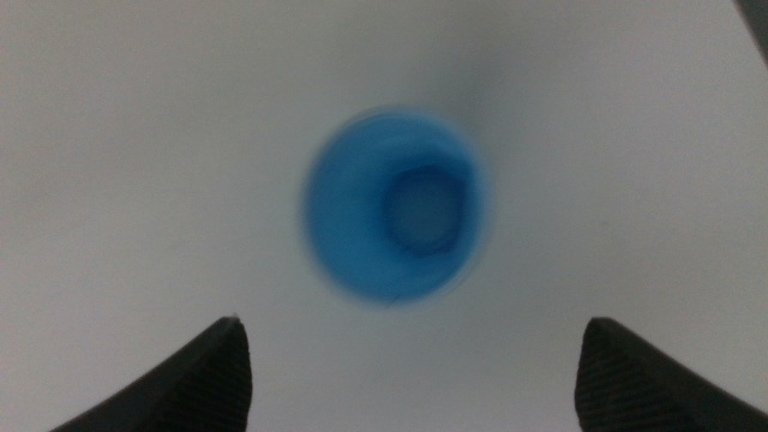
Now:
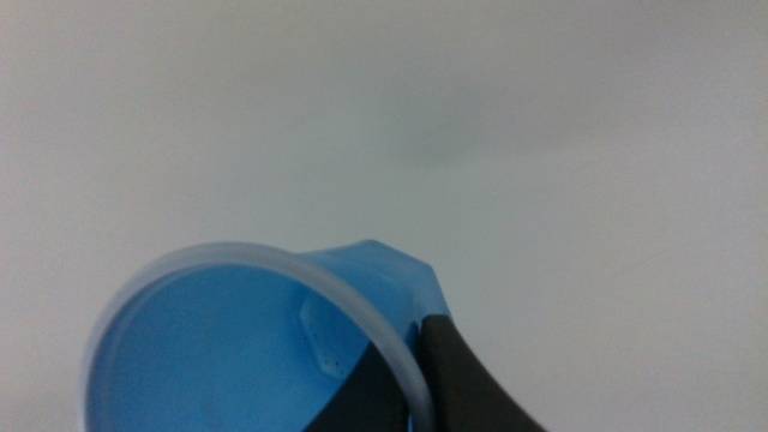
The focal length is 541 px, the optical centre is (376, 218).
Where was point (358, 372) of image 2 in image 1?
on the gripper
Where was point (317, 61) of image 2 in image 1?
[62, 187]
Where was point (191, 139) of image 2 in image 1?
out of view
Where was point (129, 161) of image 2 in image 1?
out of view
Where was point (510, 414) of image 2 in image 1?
on the gripper
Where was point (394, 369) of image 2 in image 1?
on the gripper
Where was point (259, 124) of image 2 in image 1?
[35, 253]
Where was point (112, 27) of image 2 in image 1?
out of view
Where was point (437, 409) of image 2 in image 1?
on the gripper
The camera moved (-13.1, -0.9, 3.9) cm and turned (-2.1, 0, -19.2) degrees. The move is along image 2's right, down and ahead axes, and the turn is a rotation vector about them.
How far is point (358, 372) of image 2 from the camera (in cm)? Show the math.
Match in image 1: it moves with the camera, so can't triangulate
Depth: about 9.1 cm
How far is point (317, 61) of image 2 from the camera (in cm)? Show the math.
Match in image 1: (62, 187)
Lens distortion: small
Corrected for the turn = (62, 187) rotated by (2.1, 0, 19.2) degrees = (91, 65)
Parallax in x = 91 - 317 = -226 px
Pixels from centre = 91 - 376 = -285 px
Depth = (focal length * move right - pixels from centre * move ahead) / parallax = (541 * (-13.1) - (-285) * 3.9) / (-226) = (-7087.1 - (-1111.5)) / (-226) = -5975.6 / (-226) = 26.4 cm
